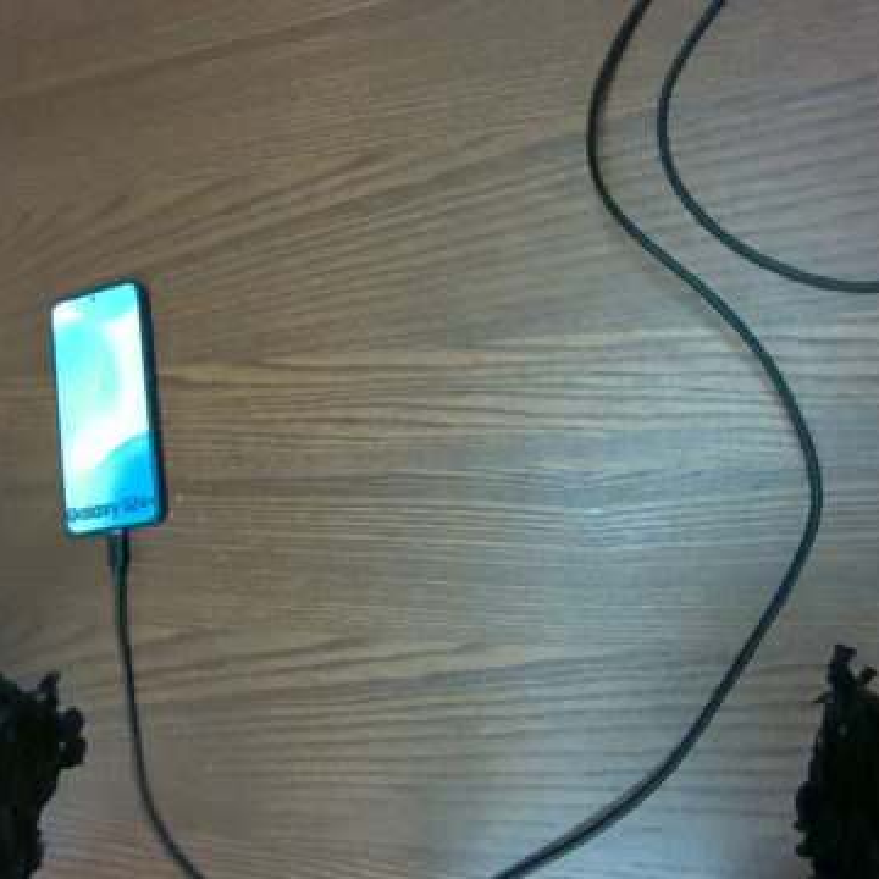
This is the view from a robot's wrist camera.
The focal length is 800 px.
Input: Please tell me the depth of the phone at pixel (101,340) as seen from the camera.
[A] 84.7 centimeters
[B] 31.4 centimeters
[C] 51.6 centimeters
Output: [C] 51.6 centimeters
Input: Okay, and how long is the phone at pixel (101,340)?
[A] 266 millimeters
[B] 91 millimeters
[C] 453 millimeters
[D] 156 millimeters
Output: [D] 156 millimeters
